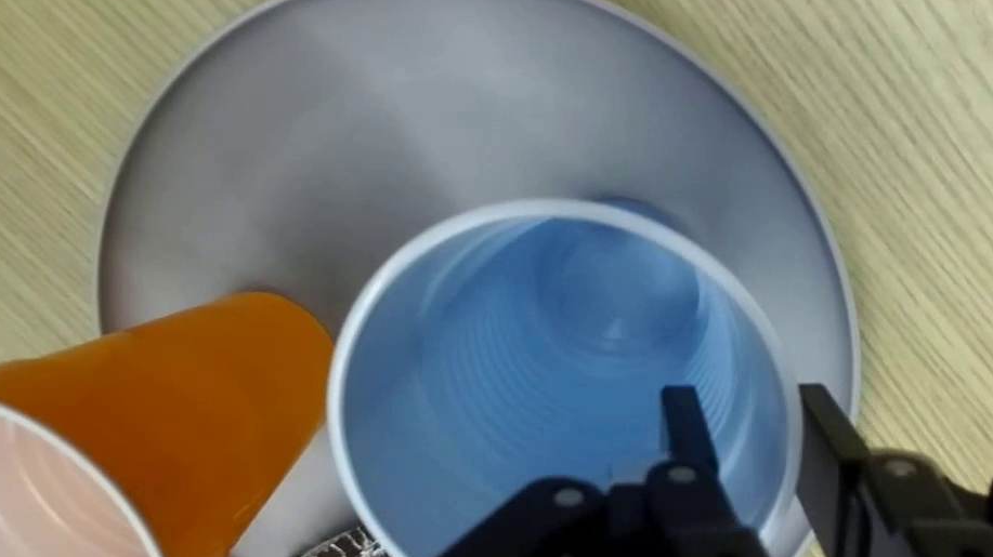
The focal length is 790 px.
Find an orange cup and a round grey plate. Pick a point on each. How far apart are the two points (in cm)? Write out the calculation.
Orange cup: pixel (102, 452), depth ≈ 17.2 cm
Round grey plate: pixel (415, 95), depth ≈ 24.8 cm
Offset in the image plane ≈ 11.4 cm
Depth offset = 24.8 − 17.2 = 7.6 cm
Total distance = √(offset in the image plane² + depth offset²) = √(11.4² + 7.6²) = 13.7 cm
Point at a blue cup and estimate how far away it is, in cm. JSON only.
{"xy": [549, 309], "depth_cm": 25.2}
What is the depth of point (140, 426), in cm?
18.7
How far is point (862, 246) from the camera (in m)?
0.253
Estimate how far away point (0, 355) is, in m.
0.310
